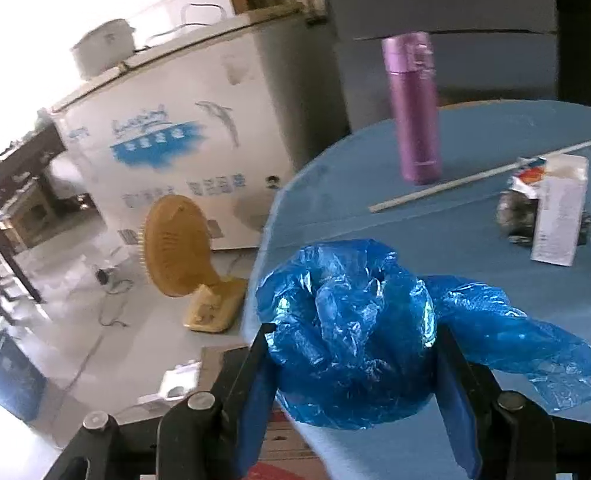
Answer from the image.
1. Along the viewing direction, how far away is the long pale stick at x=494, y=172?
0.492 metres
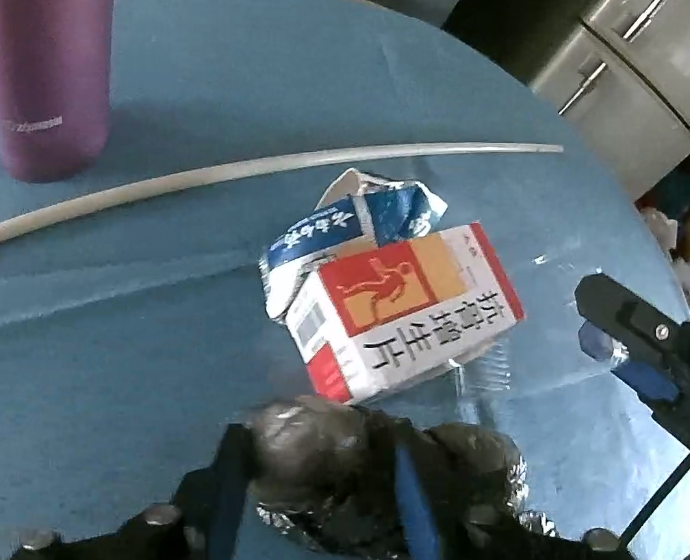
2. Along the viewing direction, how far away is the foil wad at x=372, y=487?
0.106 metres
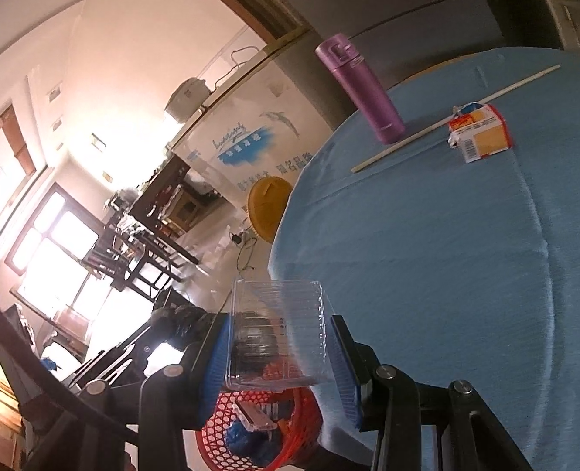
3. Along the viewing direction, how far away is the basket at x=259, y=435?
0.369 metres
